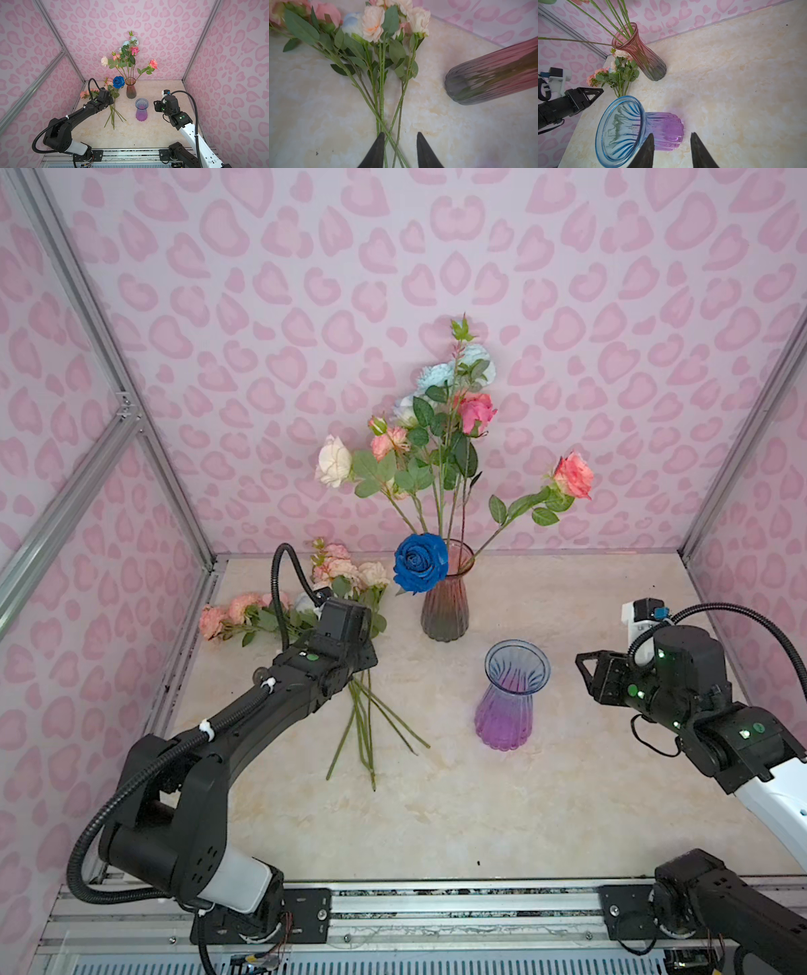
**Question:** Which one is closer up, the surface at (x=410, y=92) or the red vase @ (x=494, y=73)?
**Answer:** The red vase @ (x=494, y=73)

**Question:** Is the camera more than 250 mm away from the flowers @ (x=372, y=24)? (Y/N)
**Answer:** N

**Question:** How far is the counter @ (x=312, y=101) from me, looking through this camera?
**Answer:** Roughly 190 mm

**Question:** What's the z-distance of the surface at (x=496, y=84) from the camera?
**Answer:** Roughly 165 mm

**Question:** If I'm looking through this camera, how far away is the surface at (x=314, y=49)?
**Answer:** Roughly 218 mm

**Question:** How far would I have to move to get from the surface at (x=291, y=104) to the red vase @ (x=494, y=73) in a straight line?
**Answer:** Roughly 380 mm

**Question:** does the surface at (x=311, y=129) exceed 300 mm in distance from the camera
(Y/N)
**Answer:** N

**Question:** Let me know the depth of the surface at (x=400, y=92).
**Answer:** Roughly 235 mm

